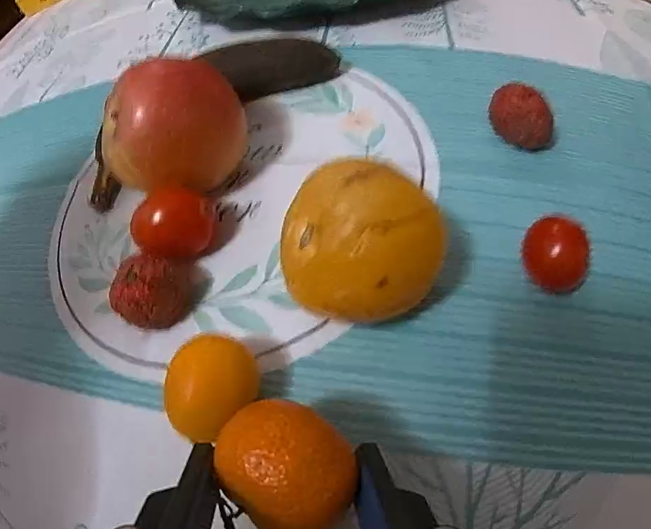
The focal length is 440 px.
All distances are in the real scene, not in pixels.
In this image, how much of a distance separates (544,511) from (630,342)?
7.3 centimetres

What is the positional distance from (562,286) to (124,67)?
0.336 metres

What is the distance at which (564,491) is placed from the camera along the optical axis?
11.5 centimetres

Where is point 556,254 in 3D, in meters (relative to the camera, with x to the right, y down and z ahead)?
(0.081, -0.006, 0.137)

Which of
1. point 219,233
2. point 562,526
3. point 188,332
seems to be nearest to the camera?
point 562,526

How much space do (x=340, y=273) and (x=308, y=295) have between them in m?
0.015

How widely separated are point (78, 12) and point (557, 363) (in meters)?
0.629

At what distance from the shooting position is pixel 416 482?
126 mm

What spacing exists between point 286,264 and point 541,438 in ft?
0.345

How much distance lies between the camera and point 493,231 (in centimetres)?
17.0

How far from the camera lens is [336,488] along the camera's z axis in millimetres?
96

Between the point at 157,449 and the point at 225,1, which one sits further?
the point at 225,1

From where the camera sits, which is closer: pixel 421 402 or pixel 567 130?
pixel 421 402

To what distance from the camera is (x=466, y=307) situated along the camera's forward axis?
0.155 meters

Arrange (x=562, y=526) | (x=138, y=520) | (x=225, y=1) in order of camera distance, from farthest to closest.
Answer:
(x=225, y=1)
(x=562, y=526)
(x=138, y=520)

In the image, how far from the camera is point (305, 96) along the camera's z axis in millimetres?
231

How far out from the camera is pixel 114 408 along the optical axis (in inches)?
6.07

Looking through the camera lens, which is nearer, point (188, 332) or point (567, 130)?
point (188, 332)

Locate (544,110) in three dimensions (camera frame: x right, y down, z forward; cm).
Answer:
(10.0, -7.4, 17.2)

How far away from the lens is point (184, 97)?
6.40 inches

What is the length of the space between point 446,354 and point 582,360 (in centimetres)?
5.4

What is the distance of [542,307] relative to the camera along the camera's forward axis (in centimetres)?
15.0

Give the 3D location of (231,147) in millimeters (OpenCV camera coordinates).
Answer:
(-40, -52, 183)
